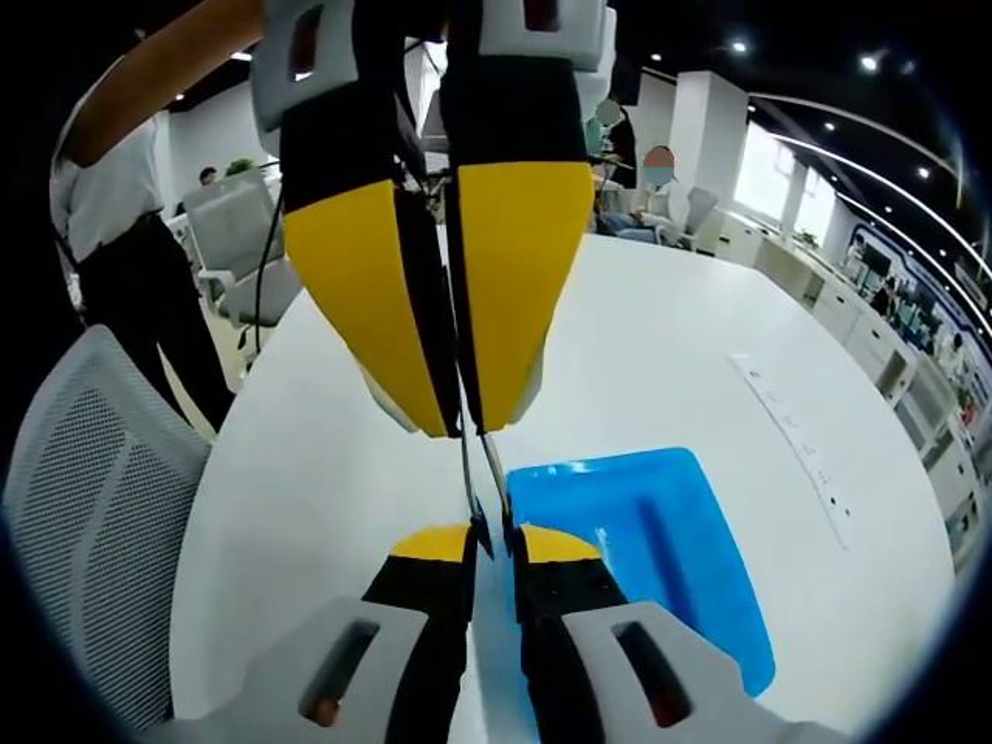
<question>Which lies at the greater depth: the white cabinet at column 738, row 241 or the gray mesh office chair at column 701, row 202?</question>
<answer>It's the white cabinet.</answer>
